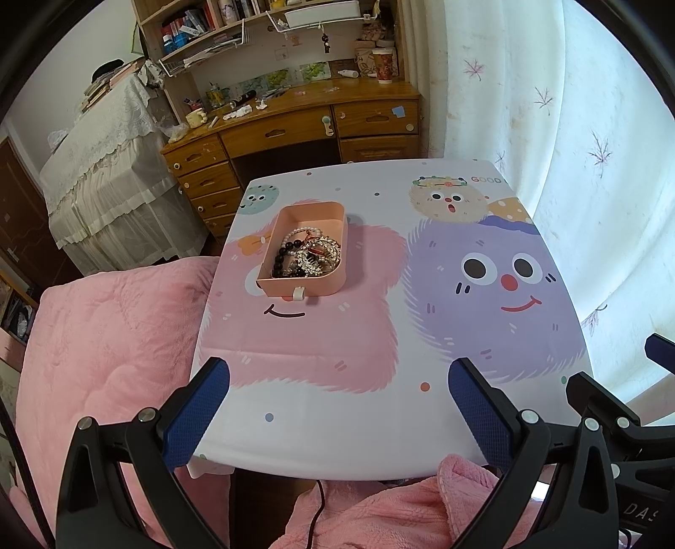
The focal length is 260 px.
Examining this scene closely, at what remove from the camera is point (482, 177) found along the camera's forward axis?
20.55 inches

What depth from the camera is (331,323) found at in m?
0.382

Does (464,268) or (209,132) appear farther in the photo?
(209,132)

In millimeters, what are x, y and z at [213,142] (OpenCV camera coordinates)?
(-541, -631, 924)

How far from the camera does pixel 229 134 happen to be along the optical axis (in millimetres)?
899

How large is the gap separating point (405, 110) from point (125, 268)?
1933 mm

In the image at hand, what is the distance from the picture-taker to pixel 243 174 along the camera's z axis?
3.645 ft

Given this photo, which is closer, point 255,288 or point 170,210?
point 255,288

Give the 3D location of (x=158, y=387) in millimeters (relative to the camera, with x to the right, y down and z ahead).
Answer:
(-445, 253, 502)

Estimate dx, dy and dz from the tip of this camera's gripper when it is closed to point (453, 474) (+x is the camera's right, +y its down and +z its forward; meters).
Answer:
(0.107, 0.136, 0.042)

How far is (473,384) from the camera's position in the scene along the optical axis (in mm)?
87

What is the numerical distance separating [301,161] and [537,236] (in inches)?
39.18

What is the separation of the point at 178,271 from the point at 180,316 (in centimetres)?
15.3

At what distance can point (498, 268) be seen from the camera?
382mm

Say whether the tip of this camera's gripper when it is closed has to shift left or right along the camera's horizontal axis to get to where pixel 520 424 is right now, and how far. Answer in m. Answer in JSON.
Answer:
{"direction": "right", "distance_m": 0.061}

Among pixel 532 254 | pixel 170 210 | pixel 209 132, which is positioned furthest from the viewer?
pixel 170 210

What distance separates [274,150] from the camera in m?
1.058

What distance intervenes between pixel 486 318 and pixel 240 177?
1171 mm

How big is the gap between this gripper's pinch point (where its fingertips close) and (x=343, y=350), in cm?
23.2

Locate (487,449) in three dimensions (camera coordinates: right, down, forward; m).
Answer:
(0.054, 0.059, 0.068)

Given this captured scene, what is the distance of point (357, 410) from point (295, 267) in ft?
0.800

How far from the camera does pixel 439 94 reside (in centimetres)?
59.7

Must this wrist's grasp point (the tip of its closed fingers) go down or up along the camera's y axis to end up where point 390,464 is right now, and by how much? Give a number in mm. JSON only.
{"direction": "down", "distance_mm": 185}

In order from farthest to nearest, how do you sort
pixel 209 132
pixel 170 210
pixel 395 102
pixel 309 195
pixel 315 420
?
pixel 170 210
pixel 209 132
pixel 395 102
pixel 309 195
pixel 315 420

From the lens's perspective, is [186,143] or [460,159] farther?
[186,143]

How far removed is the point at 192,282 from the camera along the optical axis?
0.667 m

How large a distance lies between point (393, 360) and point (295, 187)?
461 mm
